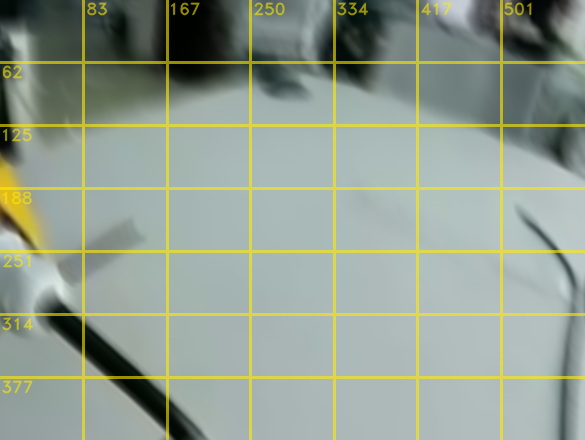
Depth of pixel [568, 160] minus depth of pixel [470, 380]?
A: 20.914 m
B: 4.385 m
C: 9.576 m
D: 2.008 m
D
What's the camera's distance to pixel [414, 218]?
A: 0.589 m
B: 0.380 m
A
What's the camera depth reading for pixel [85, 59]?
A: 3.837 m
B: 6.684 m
A
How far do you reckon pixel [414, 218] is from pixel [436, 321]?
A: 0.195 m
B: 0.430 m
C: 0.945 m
A
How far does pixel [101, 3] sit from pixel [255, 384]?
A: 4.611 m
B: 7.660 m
A
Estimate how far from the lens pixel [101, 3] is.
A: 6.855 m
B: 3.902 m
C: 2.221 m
B
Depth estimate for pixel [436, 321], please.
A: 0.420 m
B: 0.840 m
A
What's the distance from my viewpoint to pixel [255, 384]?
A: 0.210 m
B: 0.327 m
B
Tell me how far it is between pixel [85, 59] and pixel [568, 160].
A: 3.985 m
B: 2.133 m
A
